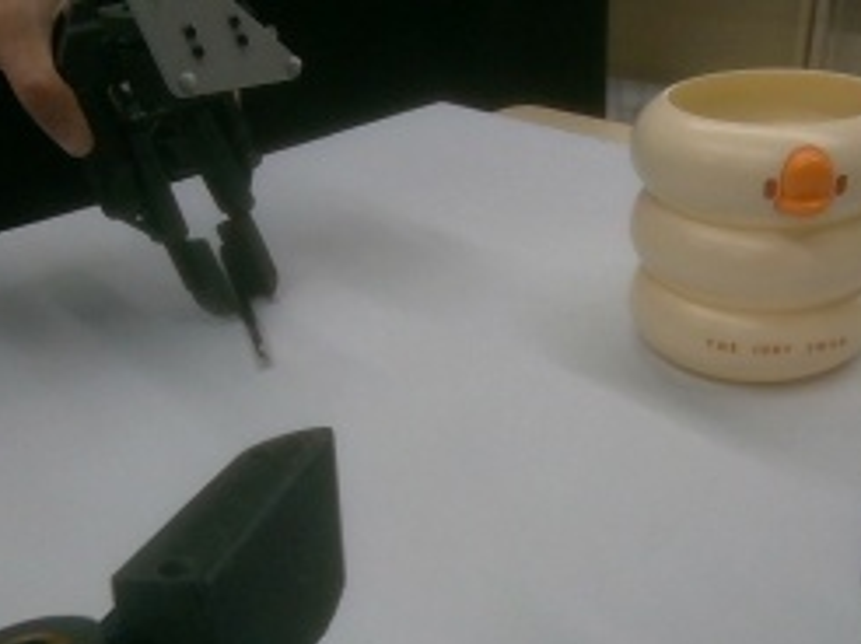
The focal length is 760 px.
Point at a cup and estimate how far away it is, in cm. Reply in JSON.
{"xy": [771, 225], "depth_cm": 26.3}
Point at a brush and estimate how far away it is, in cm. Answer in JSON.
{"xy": [257, 330], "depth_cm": 36.3}
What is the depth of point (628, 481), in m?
0.264
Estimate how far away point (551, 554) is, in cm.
24.0
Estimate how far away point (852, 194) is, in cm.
25.3
